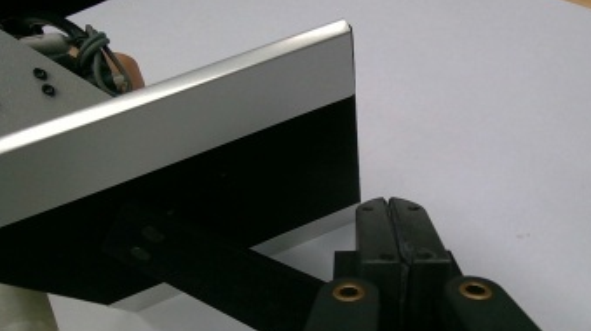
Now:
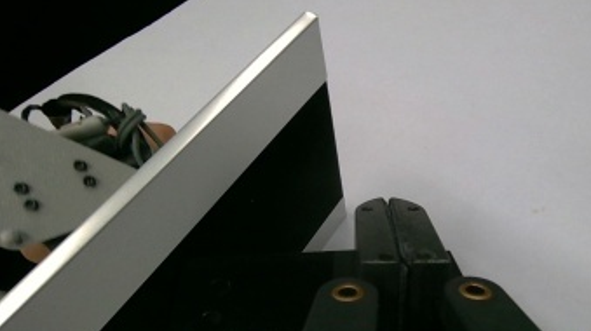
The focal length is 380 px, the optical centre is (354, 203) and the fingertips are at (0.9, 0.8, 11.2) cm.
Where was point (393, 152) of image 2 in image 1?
[381, 158]
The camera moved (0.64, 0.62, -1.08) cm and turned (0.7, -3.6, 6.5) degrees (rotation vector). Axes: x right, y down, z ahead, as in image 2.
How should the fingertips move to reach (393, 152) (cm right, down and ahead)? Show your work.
In image 1: (381, 158)
Lens distortion: small
With the camera's turn undone = (381, 158) rotated by (-0.7, 3.6, -6.5) degrees = (400, 158)
Disparity in x = 400 - 393 = 7 px, too small to triangulate
Depth by eye ~ 29.0 cm
Right of the camera = (x - centre x) * depth / focal length = (393 - 354) * 29.0 / 380 = 3.0 cm
Down from the camera = (y - centre y) * depth / focal length = (152 - 203) * 29.0 / 380 = -3.9 cm
From the fingertips = (right, down, depth) - fingertips = (3.0, -3.9, 29.0) - (0.9, 0.8, 11.2) = (2.1, -4.7, 17.8) cm
Is that point where the fingertips would close? no
